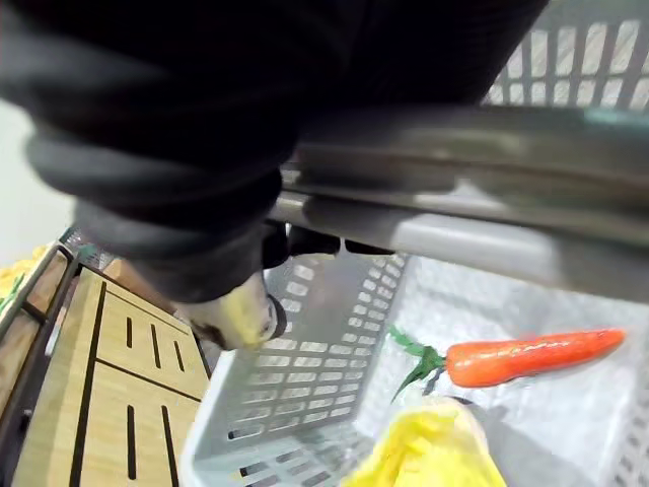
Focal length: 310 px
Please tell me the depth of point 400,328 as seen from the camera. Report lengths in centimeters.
33.3 cm

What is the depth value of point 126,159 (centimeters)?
4.7 cm

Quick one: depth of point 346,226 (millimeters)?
76 mm

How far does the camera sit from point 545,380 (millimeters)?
253 mm

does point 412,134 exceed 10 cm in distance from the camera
no

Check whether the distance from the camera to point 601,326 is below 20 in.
yes

